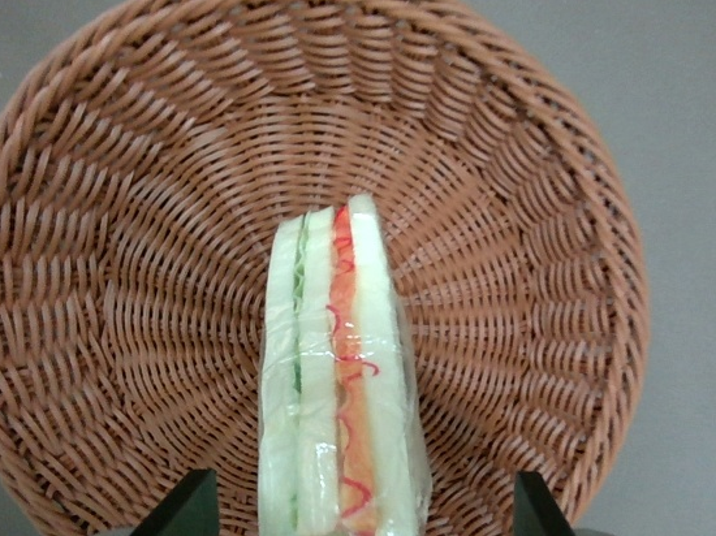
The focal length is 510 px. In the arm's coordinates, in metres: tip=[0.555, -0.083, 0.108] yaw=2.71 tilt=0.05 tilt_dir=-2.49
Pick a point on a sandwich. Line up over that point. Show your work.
Sandwich: at (335, 414)
Where the gripper would land: (369, 479)
Error right in the image: about -0.011 m
Error up in the image: about 0.021 m
Image right, in the arm's axes = (cos(yaw), sin(yaw)) = (cos(2.71), sin(2.71)) = (-0.908, 0.418)
Image up, in the arm's axes = (-sin(yaw), cos(yaw)) = (-0.418, -0.908)
Move = error right * image right + error up * image up = -0.011 * (-0.908, 0.418) + 0.021 * (-0.418, -0.908) = (0.001, -0.024) m
Target = tip + move = (0.555, -0.083) + (0.001, -0.024) = (0.556, -0.107) m
Distance to move = sqrt(0.001^2 + (-0.024)^2) = 0.024 m
Lined up before the move (within 0.02 m)? 0.024 >= 0.02, so no
